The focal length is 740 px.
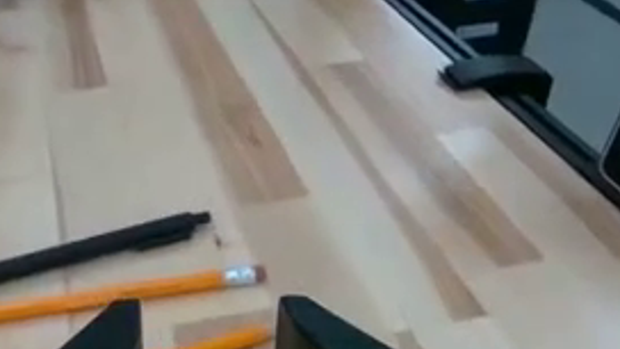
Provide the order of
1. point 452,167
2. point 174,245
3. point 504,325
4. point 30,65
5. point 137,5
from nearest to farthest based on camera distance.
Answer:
point 504,325
point 174,245
point 452,167
point 30,65
point 137,5

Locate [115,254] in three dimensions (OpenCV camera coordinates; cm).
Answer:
(-9.5, 3.9, 35.1)

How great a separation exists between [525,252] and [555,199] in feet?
0.159

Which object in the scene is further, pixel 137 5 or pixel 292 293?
pixel 137 5

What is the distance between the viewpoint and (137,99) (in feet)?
1.562

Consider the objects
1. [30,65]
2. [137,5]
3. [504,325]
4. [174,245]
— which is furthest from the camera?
[137,5]

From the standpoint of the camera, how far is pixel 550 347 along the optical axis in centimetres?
32.6

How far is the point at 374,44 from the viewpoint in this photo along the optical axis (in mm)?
552

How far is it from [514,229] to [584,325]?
0.064 metres

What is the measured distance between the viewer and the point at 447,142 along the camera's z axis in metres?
0.450

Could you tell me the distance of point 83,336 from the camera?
0.086 m

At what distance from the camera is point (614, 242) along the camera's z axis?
0.385 meters

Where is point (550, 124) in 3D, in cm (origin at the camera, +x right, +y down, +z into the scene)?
(13.6, -2.9, 47.4)

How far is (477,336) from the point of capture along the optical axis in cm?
32.8

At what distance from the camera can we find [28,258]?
0.335 m

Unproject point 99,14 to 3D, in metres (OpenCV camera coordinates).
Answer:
(-0.171, -0.130, 0.584)

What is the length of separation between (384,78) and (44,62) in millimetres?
238

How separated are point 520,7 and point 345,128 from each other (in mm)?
429

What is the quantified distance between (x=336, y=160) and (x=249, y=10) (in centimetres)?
21.4

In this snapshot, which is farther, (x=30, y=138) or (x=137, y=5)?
(x=137, y=5)

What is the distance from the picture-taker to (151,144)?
43.3 cm

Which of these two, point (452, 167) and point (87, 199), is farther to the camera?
point (452, 167)

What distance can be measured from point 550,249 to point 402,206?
0.231 feet
